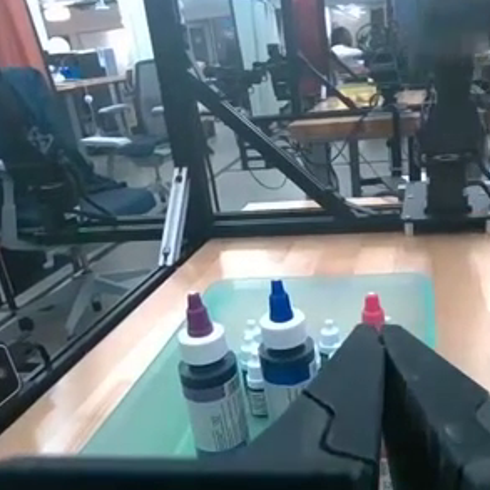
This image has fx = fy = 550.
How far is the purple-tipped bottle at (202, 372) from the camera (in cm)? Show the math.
Physical size ≈ 3.5 cm
Edges: (179, 376), (238, 367)
Size in pixels = √((238 − 179)² + (376 − 367)²) = 60 px
Distance = focal length × physical size ÷ size in pixels = 550 × 3.5 ÷ 60 = 32.1 cm
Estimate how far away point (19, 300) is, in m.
2.813
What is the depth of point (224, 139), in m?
0.842
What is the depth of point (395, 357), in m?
0.091
